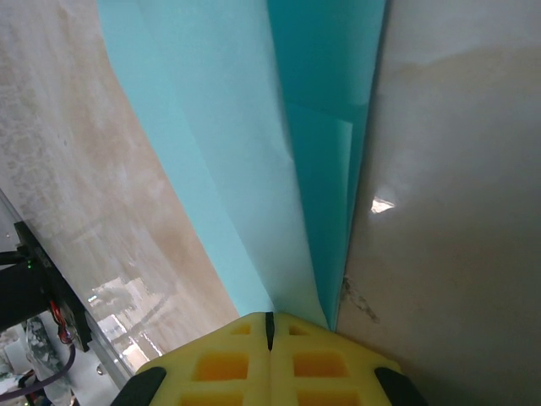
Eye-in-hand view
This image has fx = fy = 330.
[request] Depth estimate for the spot at pixel [302, 86], please.
A) 3.5 in B) 2.5 in
[reply] B
[request] Depth estimate for the spot at pixel [248, 390], please.
A) 2.3 in B) 14.8 in C) 4.2 in D) 7.9 in
[reply] A
[request] Depth estimate for the spot at pixel [103, 253], please.
A) 12.7 in B) 7.9 in
[reply] B
[request] Depth estimate for the spot at pixel [73, 150], please.
A) 25.7 in B) 3.6 in C) 13.4 in D) 6.9 in
[reply] D
[request] Depth estimate for the spot at pixel [256, 128], please.
A) 2.9 in B) 2.0 in C) 1.3 in
[reply] A
[request] Depth estimate for the spot at pixel [397, 271], please.
A) 2.4 in B) 4.9 in C) 1.2 in
[reply] A
[request] How far into the scene is the spot at pixel [445, 128], counting from the camera?
A) 0.9 in B) 0.2 in C) 1.9 in D) 0.4 in
[reply] C
